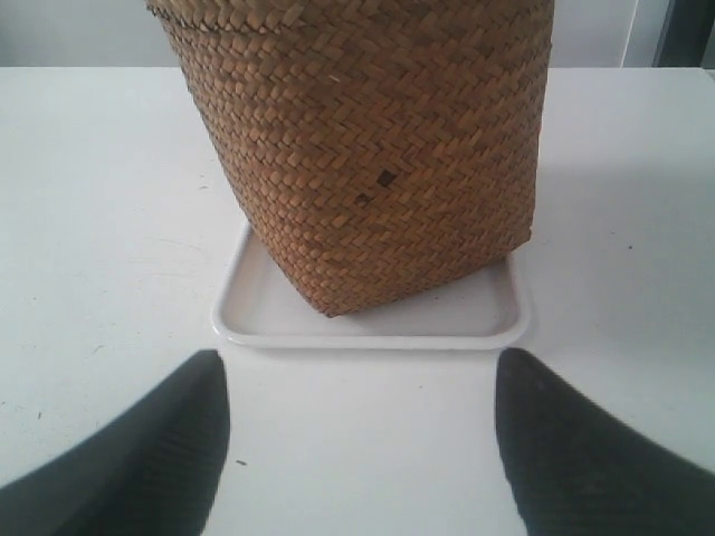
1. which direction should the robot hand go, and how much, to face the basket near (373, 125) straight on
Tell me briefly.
0.4 in to the right and 1.4 in up.
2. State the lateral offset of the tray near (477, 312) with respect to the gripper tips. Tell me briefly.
That's 3.1 in to the right.
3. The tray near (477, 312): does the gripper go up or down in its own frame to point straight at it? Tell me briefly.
It's down.
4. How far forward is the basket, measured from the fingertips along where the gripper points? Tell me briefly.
About 6.3 in.
